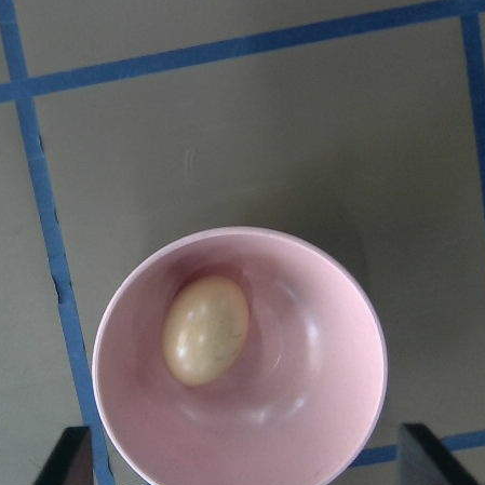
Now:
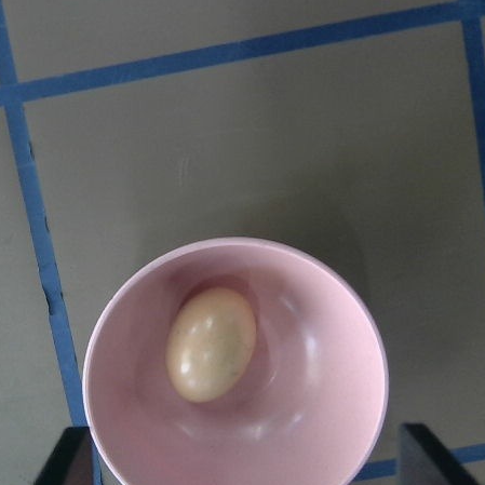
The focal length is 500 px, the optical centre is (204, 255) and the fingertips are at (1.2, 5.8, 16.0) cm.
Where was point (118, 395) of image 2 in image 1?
[125, 382]
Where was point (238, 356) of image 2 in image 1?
[231, 340]
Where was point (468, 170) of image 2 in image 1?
[466, 162]
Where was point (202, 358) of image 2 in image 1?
[197, 343]
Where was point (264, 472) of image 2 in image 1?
[267, 455]
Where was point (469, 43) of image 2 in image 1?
[467, 38]
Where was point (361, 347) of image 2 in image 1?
[361, 334]
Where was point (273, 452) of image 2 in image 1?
[276, 435]
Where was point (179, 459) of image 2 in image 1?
[185, 443]
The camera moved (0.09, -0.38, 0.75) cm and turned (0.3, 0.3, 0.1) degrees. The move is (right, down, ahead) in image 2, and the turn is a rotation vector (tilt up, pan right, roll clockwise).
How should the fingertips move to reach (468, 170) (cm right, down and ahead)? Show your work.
Same point in image 1: (466, 162)
Lens distortion: small
Without the rotation = (466, 162) rotated by (-0.3, -0.3, -0.1) degrees = (462, 165)
Shift in x = 462 - 468 = -6 px, too small to triangulate
Depth: about 26.0 cm
Right of the camera = (x - centre x) * depth / focal length = (468 - 204) * 26.0 / 500 = 13.7 cm
Down from the camera = (y - centre y) * depth / focal length = (170 - 255) * 26.0 / 500 = -4.4 cm
Offset = (right, down, depth) - fingertips = (13.7, -4.4, 26.0) - (1.2, 5.8, 16.0) = (12.5, -10.2, 10.0) cm
If I closed now, would that point be between the fingertips? no
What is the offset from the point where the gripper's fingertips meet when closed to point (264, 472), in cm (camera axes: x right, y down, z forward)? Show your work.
Same point in image 1: (267, 455)
Lens distortion: small
Without the rotation = (267, 455) rotated by (-0.3, -0.3, -0.1) degrees = (265, 458)
Shift in y = 458 - 472 = -14 px
Pixels from centre = 458 - 255 = 203 px
Depth = (focal length * move down - pixels from centre * move ahead) / shift = (500 * (-0.38) - 203 * 0.75) / (-14) = (-190 - 152.25) / (-14) = -342.25 / (-14) = 24.4 cm
Right of the camera = (x - centre x) * depth / focal length = (264 - 204) * 24.4 / 500 = 2.9 cm
Down from the camera = (y - centre y) * depth / focal length = (472 - 255) * 24.4 / 500 = 10.6 cm
Offset = (right, down, depth) - fingertips = (2.9, 10.6, 24.4) - (1.2, 5.8, 16.0) = (1.7, 4.8, 8.4) cm
If I closed now, would that point be between the fingertips? no
